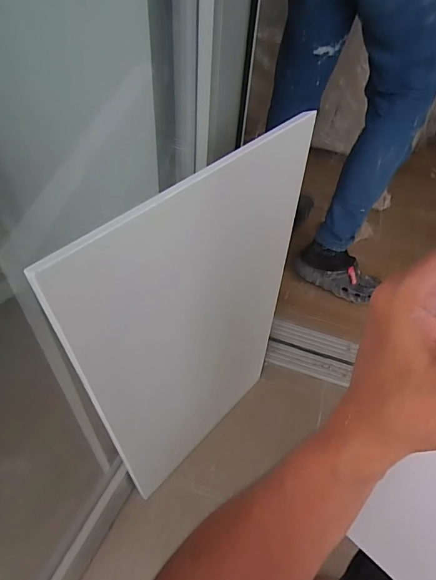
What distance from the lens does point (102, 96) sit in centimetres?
124.1

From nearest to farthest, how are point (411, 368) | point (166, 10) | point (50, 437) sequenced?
point (411, 368) → point (166, 10) → point (50, 437)

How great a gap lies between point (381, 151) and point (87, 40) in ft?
2.83

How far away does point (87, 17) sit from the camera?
3.421 feet

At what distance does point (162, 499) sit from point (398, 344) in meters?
0.80

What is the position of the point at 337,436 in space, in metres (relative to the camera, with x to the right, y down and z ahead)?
(0.070, 0.085, 0.224)

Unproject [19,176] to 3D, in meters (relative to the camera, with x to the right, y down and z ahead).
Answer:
(-0.557, -0.317, 1.075)

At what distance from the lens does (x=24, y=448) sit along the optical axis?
1.12 metres

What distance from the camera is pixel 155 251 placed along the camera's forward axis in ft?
1.26

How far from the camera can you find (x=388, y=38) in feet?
2.49

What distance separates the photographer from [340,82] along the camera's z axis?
1339 mm

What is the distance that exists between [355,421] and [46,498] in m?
1.23

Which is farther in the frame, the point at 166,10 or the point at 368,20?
the point at 368,20

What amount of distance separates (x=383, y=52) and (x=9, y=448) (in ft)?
4.45

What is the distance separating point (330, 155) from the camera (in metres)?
1.47

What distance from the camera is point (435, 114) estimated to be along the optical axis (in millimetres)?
1362

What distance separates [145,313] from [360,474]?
27.6 centimetres

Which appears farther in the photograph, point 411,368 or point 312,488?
point 312,488

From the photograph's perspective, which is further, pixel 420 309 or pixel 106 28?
pixel 106 28

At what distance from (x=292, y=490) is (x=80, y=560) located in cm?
63.0

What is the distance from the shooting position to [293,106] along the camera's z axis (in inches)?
37.29

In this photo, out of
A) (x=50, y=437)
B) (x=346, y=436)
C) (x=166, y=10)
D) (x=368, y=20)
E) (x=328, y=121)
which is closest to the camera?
(x=346, y=436)

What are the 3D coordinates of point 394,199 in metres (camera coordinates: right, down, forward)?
(0.686, -0.353, 1.492)
